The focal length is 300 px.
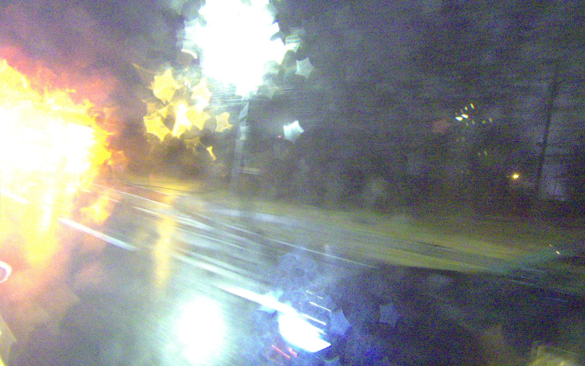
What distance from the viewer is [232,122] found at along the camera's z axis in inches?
427

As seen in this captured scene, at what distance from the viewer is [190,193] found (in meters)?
21.5

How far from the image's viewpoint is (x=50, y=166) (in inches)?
623

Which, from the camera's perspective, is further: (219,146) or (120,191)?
(219,146)

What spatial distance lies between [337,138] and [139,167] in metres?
30.4

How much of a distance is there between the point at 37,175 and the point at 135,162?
24.5 m

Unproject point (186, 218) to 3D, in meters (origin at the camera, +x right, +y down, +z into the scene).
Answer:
(-3.75, 0.92, 10.49)

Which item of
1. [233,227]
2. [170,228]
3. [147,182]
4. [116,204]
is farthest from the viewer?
[147,182]

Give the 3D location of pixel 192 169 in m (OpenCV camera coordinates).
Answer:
(-15.16, -3.12, 45.07)

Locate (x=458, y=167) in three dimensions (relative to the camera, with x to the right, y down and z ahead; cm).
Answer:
(930, -129, 1698)

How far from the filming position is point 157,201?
565 inches

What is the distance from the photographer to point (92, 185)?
16905 millimetres

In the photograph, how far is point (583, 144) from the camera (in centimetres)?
2417

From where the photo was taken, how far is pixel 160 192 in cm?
1907

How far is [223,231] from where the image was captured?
928 centimetres

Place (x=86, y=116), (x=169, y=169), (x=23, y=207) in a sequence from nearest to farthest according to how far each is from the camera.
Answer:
(x=23, y=207) → (x=169, y=169) → (x=86, y=116)

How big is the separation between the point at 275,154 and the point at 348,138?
5.57 metres

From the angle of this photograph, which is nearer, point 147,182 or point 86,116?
point 147,182

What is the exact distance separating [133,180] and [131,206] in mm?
14836

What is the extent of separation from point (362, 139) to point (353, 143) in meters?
2.65

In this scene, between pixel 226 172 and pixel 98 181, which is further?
pixel 226 172

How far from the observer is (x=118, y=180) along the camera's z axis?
78.5ft

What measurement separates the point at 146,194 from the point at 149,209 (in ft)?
20.9
